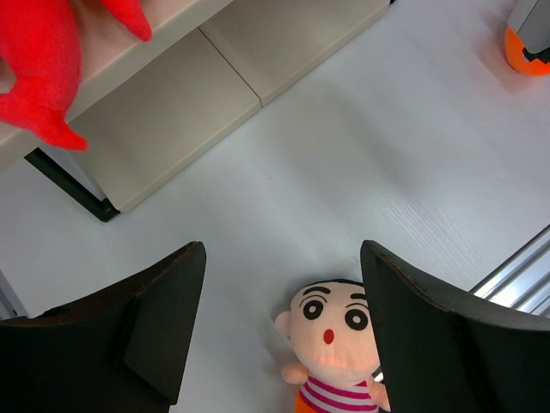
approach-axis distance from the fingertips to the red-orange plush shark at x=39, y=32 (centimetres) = 10.6
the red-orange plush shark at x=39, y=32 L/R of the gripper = left
